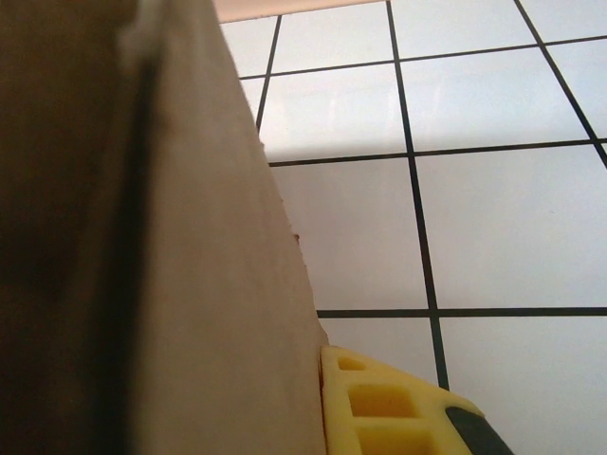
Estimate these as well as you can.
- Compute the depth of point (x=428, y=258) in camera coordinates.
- Around 7.2 inches
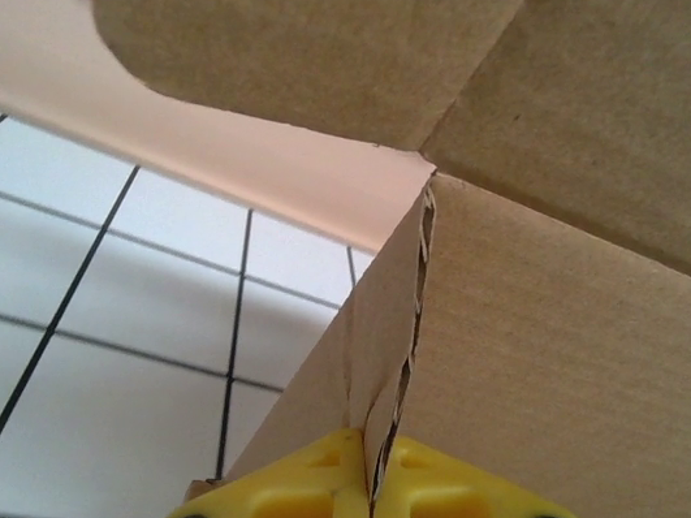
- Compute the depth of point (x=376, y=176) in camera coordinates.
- Around 19.9 inches
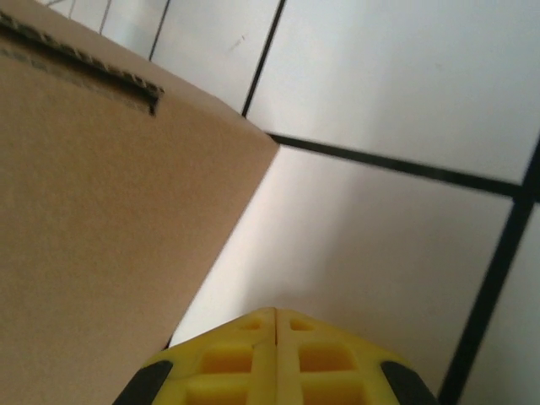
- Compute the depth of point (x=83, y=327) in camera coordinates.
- Around 4.0 inches
